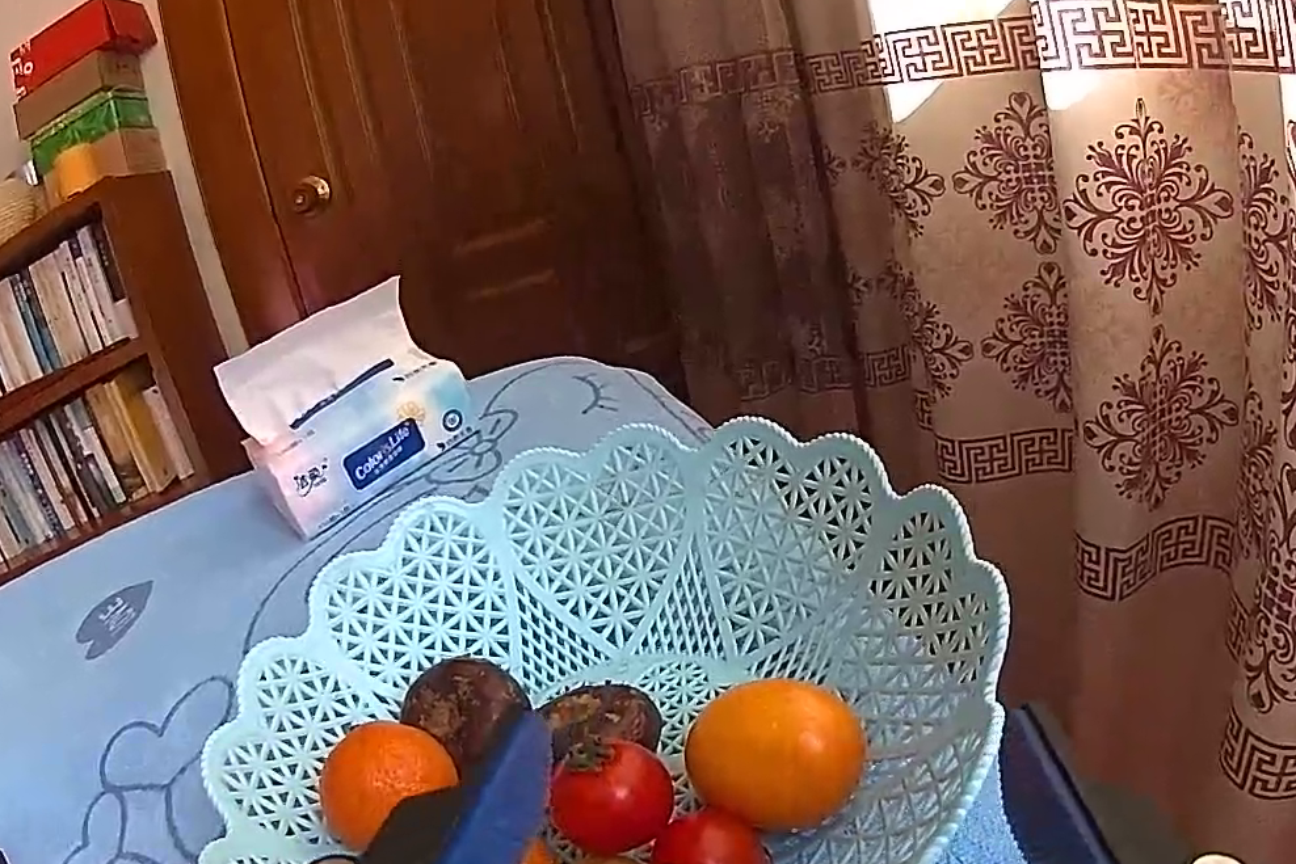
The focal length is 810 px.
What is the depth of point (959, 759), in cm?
15.6
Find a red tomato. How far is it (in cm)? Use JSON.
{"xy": [714, 844], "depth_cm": 16.8}
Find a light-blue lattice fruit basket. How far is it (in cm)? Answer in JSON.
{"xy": [648, 560], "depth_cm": 27.5}
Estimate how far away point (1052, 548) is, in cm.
82.2
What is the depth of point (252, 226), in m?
1.128
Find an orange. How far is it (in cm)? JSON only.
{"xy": [773, 750], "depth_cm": 17.7}
